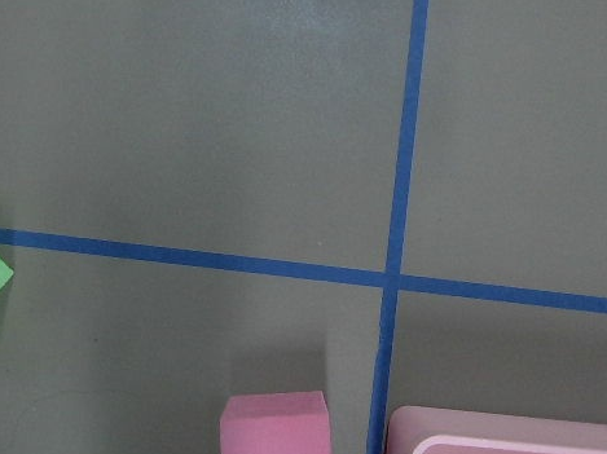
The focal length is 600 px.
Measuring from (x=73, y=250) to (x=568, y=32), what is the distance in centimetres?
36.6

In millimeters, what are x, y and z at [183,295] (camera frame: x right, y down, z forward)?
(-80, 45, 393)

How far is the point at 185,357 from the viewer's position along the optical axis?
15.38 inches

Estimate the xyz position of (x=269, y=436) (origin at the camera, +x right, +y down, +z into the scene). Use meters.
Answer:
(-0.018, 0.115, 0.327)

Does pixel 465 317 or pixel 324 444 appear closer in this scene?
pixel 324 444

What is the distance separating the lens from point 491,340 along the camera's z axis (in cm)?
39.8

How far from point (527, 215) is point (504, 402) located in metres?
0.125

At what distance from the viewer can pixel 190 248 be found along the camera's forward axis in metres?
0.396

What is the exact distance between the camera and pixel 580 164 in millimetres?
408

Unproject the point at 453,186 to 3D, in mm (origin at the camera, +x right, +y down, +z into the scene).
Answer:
(101, -27, 404)

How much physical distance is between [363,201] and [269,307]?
94mm

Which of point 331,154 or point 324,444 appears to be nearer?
point 324,444

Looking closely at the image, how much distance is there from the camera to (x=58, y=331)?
1.276 feet

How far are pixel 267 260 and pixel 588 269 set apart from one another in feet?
0.702

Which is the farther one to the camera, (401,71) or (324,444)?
(401,71)

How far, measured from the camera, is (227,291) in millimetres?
395

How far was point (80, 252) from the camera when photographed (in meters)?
0.393

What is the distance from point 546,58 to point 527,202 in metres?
0.100

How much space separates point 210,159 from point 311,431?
0.609 feet

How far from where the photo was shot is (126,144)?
399 mm

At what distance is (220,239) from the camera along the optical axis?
0.397 meters
